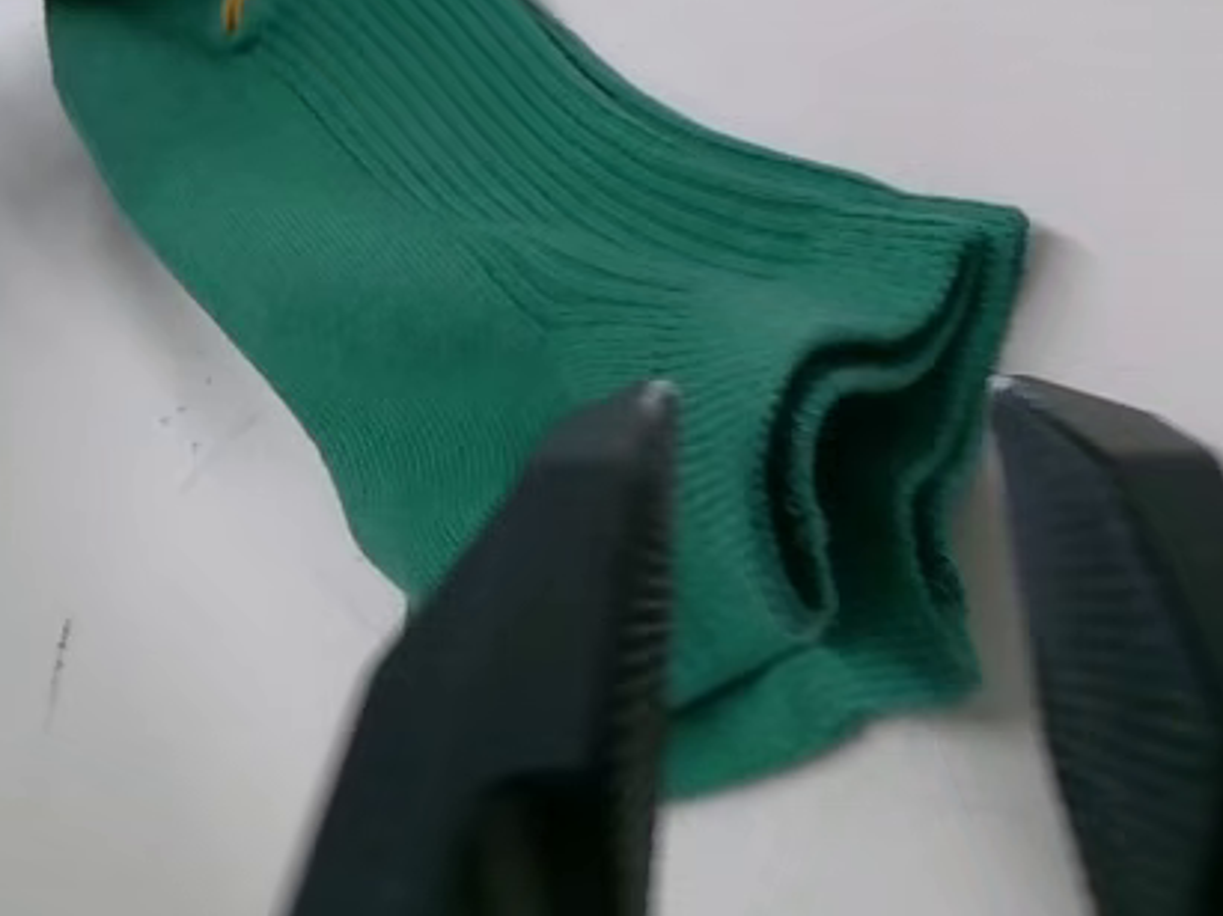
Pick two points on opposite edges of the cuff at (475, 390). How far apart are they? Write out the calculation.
True size ≈ 8.1 cm
Opposite edges: (378, 569), (641, 89)
Size in pixels = √((641 - 378)² + (569 - 89)²) = 547 px
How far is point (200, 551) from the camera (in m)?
0.198
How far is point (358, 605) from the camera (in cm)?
17.8
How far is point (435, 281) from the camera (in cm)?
17.5
